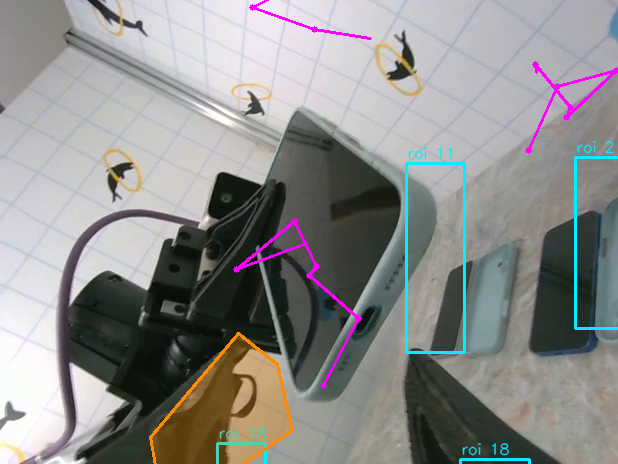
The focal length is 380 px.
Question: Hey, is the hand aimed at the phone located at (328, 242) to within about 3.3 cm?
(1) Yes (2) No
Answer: (1)

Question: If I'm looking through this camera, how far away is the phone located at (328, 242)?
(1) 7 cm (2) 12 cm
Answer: (2)

